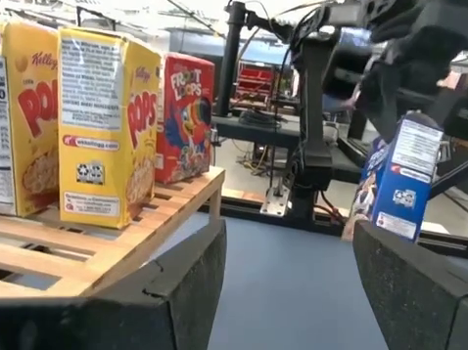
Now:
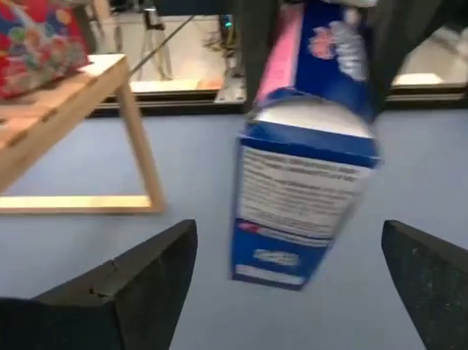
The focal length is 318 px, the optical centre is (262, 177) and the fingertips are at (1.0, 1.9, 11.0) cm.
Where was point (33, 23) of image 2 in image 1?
[193, 145]
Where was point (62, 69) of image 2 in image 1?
[194, 172]
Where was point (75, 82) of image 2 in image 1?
[200, 181]
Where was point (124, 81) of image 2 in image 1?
[220, 186]
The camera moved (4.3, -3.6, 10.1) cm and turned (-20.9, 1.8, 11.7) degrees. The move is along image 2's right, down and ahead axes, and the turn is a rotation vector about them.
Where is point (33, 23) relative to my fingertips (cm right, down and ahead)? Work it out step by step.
Match in image 1: (193, 145)
Lens distortion: small
Without the rotation = (193, 145) rotated by (20.9, -1.8, -11.7) degrees = (156, 36)
Shift in x = 156 - 33 = 123 px
Pixels from centre = 156 - 262 = -106 px
Depth = (focal length * move right - pixels from centre * move ahead) / shift = (318 * 4.3 - (-106) * 10.1) / 123 = (1367.4 - (-1070.6)) / 123 = 2438 / 123 = 19.8 cm
Right of the camera: about -14.4 cm
Down from the camera: about -9.7 cm
From the fingertips = (right, down, depth) - fingertips = (-14.4, -9.7, 19.8) - (1.0, 1.9, 11.0) = (-15.4, -11.6, 8.8) cm
If I closed now, would that point be between the fingertips? no
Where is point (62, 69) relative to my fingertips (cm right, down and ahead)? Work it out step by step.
Match in image 1: (194, 172)
Lens distortion: small
Without the rotation = (194, 172) rotated by (20.9, -1.8, -11.7) degrees = (166, 67)
Shift in x = 166 - 62 = 104 px
Pixels from centre = 166 - 262 = -96 px
Depth = (focal length * move right - pixels from centre * move ahead) / shift = (318 * 4.3 - (-96) * 10.1) / 104 = (1367.4 - (-969.6)) / 104 = 2337 / 104 = 22.5 cm
Right of the camera: about -14.3 cm
Down from the camera: about -7.8 cm
From the fingertips = (right, down, depth) - fingertips = (-14.3, -7.8, 22.5) - (1.0, 1.9, 11.0) = (-15.3, -9.7, 11.5) cm
If I closed now, would that point be between the fingertips? no
